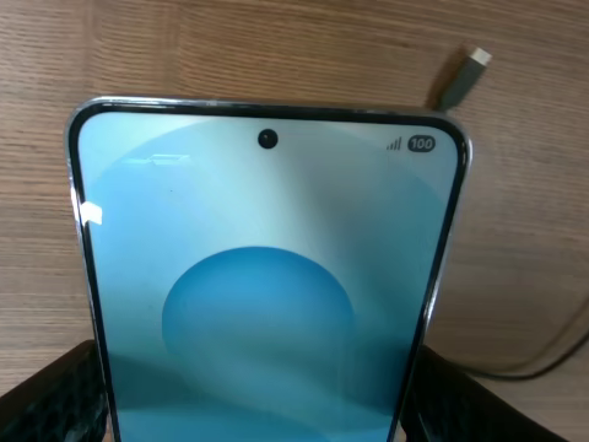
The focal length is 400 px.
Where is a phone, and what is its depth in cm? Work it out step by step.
Location: (265, 210)
Edge pixels: (86, 267), (436, 279)
Size in pixels = √((436 - 86)² + (279 - 267)²) = 350 px
Actual size ≈ 6.9 cm
Depth = focal length · actual size / size in pixels = 400 · 6.9 / 350 = 7.9 cm
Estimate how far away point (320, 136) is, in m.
0.07
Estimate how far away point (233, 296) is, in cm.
7.9
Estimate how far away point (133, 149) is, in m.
0.07
